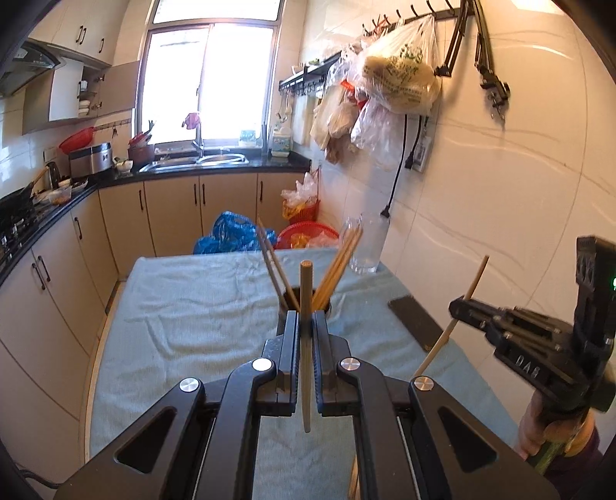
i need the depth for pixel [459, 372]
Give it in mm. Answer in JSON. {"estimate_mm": 357}
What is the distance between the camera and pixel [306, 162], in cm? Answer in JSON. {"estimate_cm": 151.4}
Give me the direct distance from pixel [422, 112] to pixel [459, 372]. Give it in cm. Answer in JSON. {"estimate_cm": 66.1}
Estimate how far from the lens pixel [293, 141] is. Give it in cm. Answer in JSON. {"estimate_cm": 170.0}
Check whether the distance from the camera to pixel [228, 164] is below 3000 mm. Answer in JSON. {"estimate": true}
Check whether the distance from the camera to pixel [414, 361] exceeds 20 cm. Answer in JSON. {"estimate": true}
